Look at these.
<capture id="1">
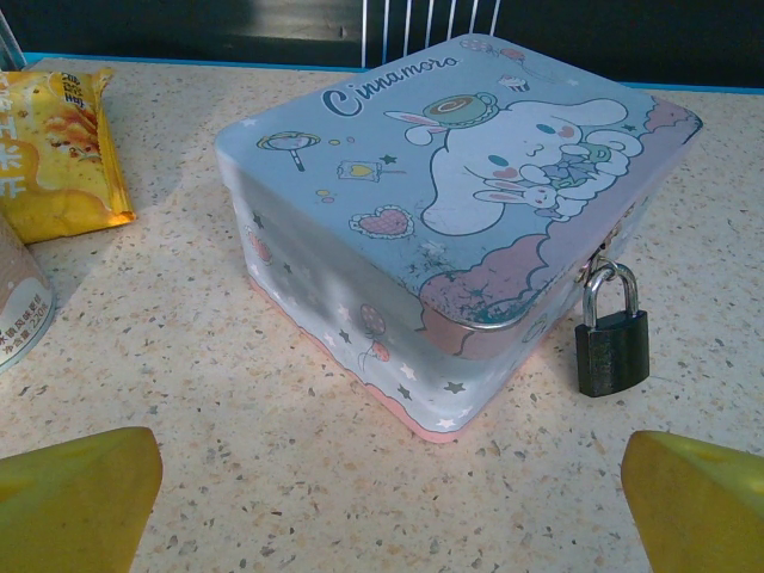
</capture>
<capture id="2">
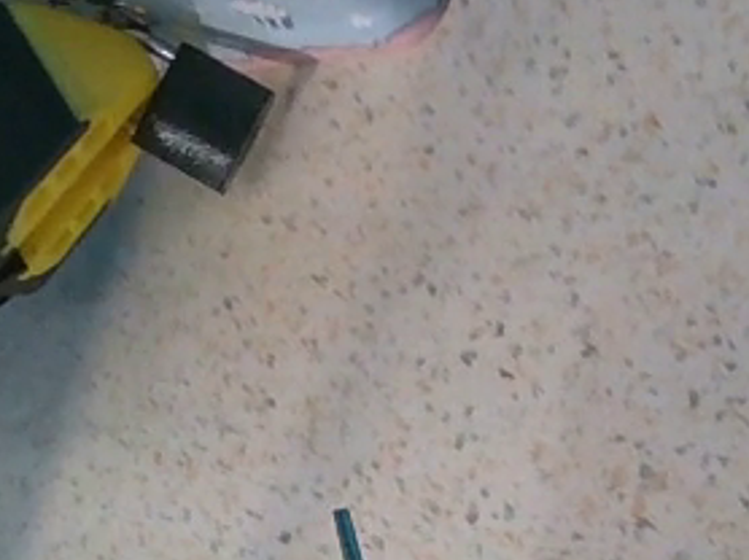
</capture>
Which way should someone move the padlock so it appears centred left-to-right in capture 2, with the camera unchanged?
right

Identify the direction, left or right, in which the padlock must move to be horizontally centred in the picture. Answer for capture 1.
left

